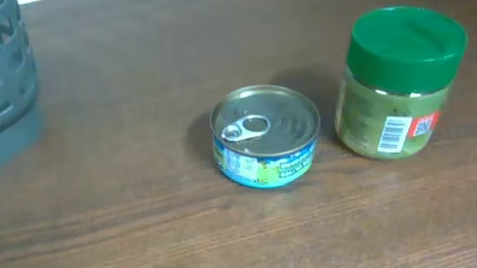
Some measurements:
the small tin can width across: 68 millimeters
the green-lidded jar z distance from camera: 246 millimeters
